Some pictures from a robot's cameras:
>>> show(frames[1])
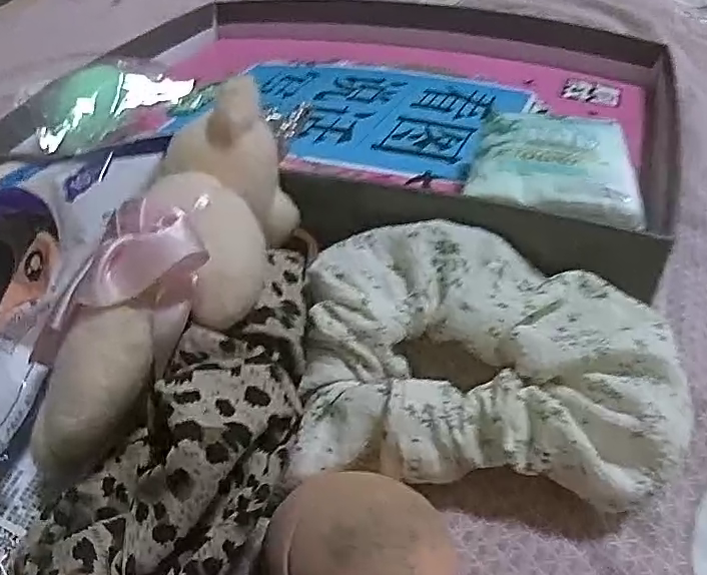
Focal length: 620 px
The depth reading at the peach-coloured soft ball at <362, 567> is ten centimetres.
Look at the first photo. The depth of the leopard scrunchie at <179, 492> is ten centimetres.
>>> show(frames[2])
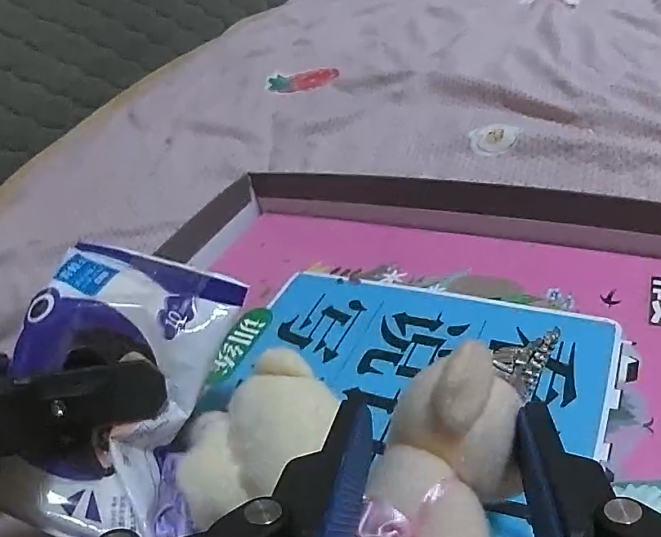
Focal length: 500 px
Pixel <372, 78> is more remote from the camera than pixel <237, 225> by twelve centimetres.
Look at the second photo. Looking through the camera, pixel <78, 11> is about sixty-two centimetres away.
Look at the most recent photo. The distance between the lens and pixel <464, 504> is nine centimetres.
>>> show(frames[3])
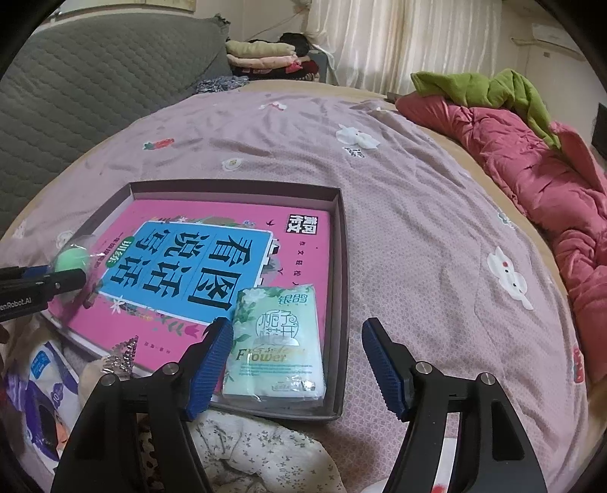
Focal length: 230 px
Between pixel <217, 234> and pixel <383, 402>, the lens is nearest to pixel <383, 402>.
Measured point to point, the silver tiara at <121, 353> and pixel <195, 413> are seven centimetres apart.
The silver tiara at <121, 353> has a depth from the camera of nine centimetres.
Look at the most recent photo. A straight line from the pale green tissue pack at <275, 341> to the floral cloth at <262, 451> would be six centimetres long.
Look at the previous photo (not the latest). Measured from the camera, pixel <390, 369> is twenty centimetres away.
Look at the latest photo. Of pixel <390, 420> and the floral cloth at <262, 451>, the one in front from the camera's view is the floral cloth at <262, 451>.
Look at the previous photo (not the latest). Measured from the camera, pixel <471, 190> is twenty-five centimetres away.
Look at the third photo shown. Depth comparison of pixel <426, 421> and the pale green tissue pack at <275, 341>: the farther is the pale green tissue pack at <275, 341>.
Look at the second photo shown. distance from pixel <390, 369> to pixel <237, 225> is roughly sixteen centimetres
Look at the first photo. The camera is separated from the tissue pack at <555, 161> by eighteen centimetres.
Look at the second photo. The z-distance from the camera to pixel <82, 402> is fourteen centimetres.
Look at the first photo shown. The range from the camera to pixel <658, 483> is twelve centimetres.
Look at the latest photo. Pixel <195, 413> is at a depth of six centimetres.
